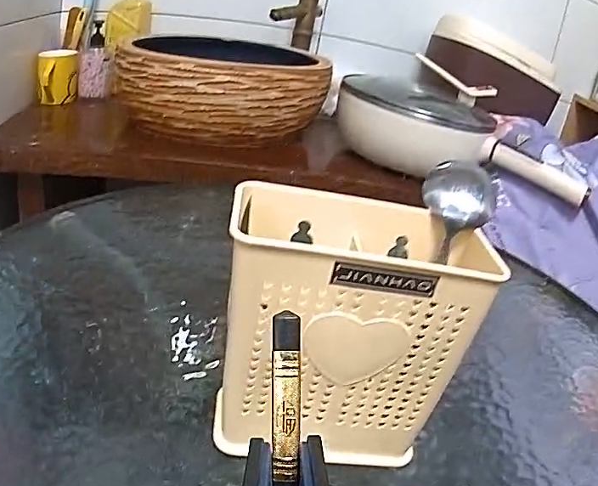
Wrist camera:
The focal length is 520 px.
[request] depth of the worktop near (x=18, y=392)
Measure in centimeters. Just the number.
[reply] 31.6
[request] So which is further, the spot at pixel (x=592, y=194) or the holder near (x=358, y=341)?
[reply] spot at pixel (x=592, y=194)
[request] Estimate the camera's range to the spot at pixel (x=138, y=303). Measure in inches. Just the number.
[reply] 17.1
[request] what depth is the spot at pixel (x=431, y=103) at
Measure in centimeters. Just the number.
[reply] 83.8
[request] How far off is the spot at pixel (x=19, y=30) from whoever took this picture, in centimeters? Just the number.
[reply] 81.9
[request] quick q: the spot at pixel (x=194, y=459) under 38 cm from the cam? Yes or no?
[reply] yes
